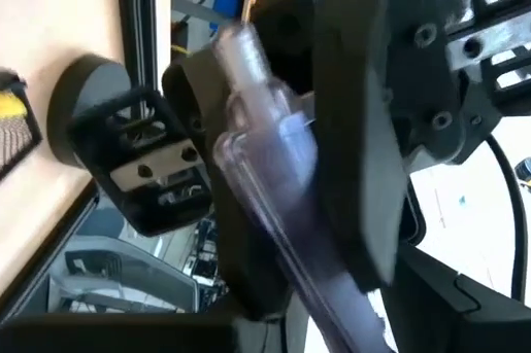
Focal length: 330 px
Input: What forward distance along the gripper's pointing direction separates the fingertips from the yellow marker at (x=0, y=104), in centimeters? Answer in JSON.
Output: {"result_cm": 8.4}
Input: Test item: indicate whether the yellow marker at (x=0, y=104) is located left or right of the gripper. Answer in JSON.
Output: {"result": "left"}
